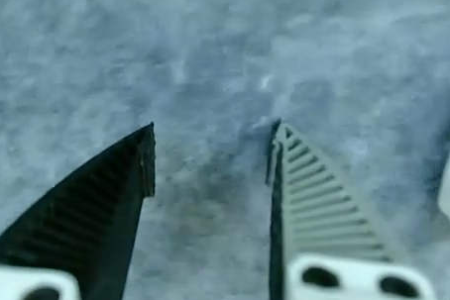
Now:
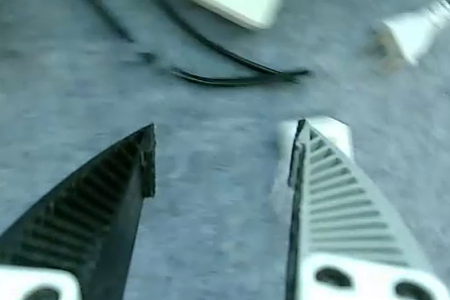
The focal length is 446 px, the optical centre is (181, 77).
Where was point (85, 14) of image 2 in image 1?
out of view
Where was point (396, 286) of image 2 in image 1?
on the gripper
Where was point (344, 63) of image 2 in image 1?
out of view
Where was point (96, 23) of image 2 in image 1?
out of view
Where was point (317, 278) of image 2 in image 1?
on the gripper
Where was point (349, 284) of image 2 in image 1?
on the gripper
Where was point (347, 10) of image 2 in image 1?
out of view
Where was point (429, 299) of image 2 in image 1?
on the gripper
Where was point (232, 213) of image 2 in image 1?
[391, 179]
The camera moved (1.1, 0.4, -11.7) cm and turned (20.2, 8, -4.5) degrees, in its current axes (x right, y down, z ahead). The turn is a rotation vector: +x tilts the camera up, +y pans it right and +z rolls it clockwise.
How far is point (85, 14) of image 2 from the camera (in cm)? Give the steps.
Match in image 1: out of view, so can't triangulate
Depth ~ 21.2 cm
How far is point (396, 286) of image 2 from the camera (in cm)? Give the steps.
Match in image 1: it moves with the camera, so can't triangulate
Depth ~ 7.1 cm
